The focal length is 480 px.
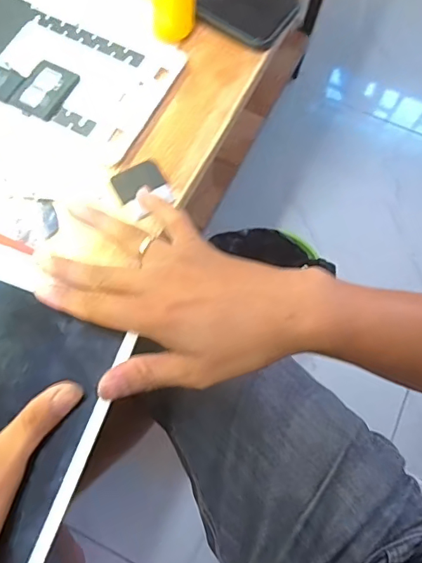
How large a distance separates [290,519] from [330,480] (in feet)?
0.167

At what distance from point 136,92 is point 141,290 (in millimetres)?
187

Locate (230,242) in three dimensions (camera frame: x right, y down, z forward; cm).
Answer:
(3.4, -7.3, 89.2)

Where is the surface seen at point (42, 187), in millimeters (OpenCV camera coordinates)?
(-127, -71, 352)

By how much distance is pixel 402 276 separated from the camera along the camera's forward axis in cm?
116.6

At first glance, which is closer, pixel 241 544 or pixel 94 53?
pixel 94 53

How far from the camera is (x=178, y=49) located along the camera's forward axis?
1.309 ft

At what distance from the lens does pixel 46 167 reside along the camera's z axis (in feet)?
1.172

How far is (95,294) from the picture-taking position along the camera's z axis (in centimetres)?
29.6

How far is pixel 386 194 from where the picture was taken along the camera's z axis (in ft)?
3.919

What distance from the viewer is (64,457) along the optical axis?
0.919 feet

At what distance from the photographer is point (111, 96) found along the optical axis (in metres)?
0.382

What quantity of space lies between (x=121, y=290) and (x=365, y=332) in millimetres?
148

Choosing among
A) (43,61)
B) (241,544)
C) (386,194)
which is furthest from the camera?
(386,194)

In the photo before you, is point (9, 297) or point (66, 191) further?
point (66, 191)

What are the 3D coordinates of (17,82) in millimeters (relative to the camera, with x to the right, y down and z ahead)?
(-156, -160, 375)

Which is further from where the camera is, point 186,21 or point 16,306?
point 186,21

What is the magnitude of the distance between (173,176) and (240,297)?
133 millimetres

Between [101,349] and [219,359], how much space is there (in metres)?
0.079

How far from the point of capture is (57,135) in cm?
36.5

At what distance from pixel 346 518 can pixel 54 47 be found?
0.473 m

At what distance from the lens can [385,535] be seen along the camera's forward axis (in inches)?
16.67

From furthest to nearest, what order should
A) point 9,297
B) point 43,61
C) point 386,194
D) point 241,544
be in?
point 386,194 > point 241,544 > point 43,61 > point 9,297
